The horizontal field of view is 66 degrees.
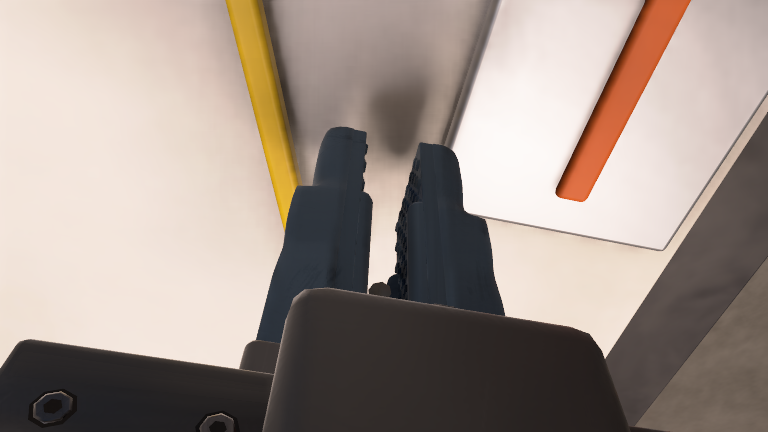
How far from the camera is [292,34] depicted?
0.155 metres

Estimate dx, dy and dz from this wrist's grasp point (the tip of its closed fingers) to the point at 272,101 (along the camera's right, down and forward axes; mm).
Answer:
(-30, -21, 0)

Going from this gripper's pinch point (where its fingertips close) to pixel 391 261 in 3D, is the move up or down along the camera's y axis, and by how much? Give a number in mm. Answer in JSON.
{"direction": "down", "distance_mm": 25}

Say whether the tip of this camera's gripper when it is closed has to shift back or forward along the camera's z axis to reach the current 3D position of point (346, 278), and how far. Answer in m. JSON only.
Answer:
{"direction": "back", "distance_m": 0.054}

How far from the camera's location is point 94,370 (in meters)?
0.068

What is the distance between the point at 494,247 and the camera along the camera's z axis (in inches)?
7.78

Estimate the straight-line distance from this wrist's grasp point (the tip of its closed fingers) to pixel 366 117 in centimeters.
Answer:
2.3

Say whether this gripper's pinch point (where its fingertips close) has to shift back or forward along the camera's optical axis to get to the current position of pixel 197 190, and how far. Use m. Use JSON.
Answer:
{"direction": "forward", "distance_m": 0.028}

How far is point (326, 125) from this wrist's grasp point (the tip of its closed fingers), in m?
0.027

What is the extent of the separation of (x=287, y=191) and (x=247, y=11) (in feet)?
0.176

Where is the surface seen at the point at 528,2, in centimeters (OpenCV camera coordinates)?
(3.5, -5.2, 14.3)

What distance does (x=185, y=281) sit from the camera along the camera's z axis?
21.0cm

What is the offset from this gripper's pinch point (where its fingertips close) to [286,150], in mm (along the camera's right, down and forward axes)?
(-28, -9, 10)

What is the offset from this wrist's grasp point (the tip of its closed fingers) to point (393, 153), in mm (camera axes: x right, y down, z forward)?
(3, -9, 19)

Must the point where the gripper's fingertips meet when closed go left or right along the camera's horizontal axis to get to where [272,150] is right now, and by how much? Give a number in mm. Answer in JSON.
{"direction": "left", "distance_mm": 31}

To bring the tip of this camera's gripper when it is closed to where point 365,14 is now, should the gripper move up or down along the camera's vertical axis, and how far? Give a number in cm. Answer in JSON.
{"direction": "up", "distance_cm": 4.2}

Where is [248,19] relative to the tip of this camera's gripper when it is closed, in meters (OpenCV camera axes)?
(-0.033, -0.039, -0.013)

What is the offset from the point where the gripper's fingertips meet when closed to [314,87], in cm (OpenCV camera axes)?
(-1.9, -2.6, 0.6)
